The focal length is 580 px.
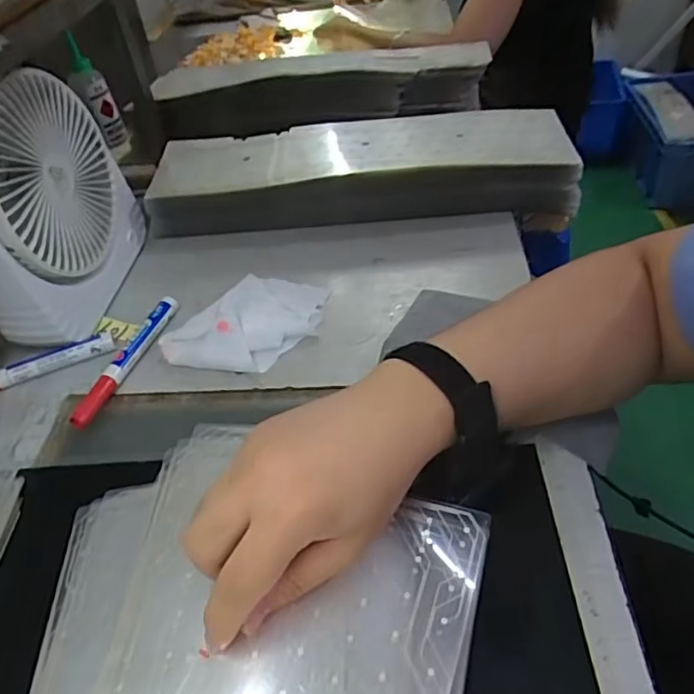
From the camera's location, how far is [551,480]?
366 mm

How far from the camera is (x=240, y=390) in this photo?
0.45m

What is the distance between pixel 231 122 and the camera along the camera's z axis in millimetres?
730

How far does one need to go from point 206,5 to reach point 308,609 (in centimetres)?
157.1

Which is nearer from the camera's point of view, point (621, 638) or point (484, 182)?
point (621, 638)

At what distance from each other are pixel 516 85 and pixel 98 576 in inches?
45.96

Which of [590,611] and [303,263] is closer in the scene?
[590,611]

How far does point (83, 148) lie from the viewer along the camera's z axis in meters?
0.51

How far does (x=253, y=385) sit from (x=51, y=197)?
0.23 m

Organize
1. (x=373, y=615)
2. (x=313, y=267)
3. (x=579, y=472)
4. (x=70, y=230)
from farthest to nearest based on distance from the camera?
1. (x=313, y=267)
2. (x=70, y=230)
3. (x=579, y=472)
4. (x=373, y=615)

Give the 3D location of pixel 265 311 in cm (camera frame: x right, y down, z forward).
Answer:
(-7.1, -3.1, 49.6)

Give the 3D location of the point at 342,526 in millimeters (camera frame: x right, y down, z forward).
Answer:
(-2, 79, 257)

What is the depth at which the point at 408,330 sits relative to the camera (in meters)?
0.45

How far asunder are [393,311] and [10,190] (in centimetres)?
31.3

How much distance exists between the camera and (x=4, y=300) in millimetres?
452

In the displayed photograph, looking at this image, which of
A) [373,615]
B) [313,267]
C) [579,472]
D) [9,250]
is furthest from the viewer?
[313,267]

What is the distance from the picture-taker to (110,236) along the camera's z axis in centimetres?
54.4

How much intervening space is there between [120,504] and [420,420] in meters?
0.19

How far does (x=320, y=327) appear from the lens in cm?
48.7

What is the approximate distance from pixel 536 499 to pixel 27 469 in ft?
1.15

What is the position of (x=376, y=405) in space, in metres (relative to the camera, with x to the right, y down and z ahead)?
(0.014, 0.029, 0.292)

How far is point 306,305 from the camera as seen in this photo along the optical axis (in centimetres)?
50.6

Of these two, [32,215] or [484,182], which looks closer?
[32,215]
